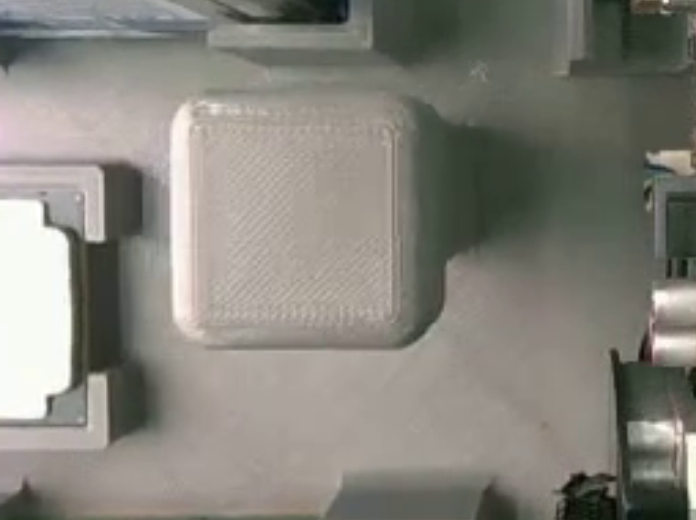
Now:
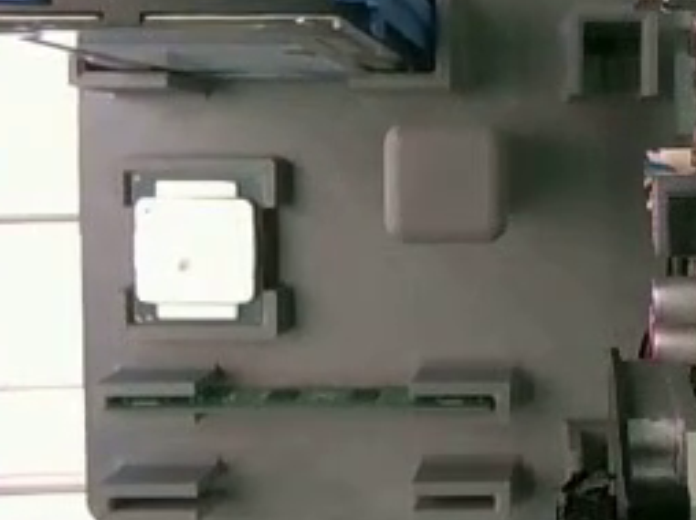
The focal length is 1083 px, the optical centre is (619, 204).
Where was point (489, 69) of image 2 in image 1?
[443, 24]
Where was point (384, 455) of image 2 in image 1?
out of view
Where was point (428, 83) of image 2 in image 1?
[340, 42]
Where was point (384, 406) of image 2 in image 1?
out of view
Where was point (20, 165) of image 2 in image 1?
out of view
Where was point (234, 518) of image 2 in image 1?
out of view
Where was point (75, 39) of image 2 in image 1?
out of view
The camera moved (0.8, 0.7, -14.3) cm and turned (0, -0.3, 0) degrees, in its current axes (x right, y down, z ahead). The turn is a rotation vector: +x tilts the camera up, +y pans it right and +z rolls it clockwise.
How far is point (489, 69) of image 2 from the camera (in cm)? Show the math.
Same point in image 1: (443, 24)
Lens distortion: small
With the camera's turn undone = (443, 24) rotated by (0, 0.3, 0) degrees = (449, 24)
Parallax in y = 24 - 69 = -45 px
Pixels from centre = 24 - 204 = -180 px
Depth = (focal length * move down - pixels from centre * move ahead) / parallax = (1083 * 0.7 - (-180) * (-14.3)) / (-45) = (758.1 - 2574) / (-45) = -1815.9 / (-45) = 40.4 cm
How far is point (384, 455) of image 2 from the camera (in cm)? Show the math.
Same point in image 1: out of view, so can't triangulate
Depth: about 40.5 cm
